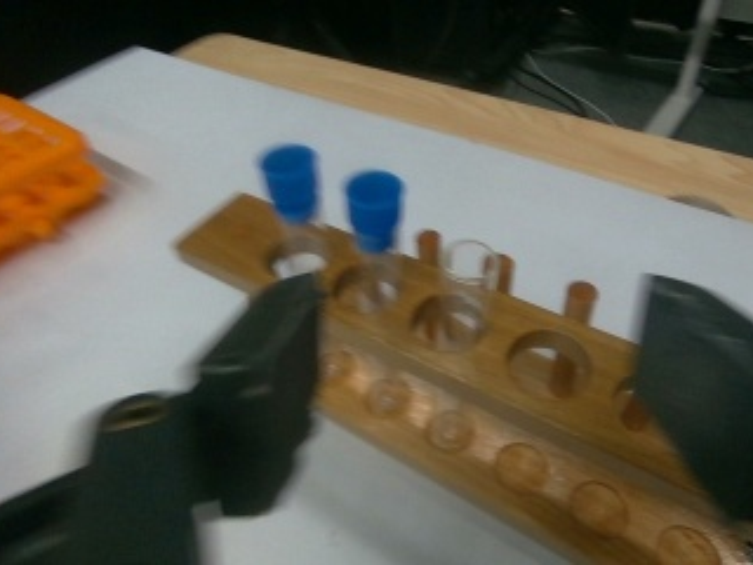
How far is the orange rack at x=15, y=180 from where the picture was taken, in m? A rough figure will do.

0.30 m

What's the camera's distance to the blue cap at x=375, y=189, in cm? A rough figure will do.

14 cm

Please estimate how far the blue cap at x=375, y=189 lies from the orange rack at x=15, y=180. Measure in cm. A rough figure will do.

28 cm

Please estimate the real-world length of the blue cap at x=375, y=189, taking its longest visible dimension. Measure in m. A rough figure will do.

0.02 m

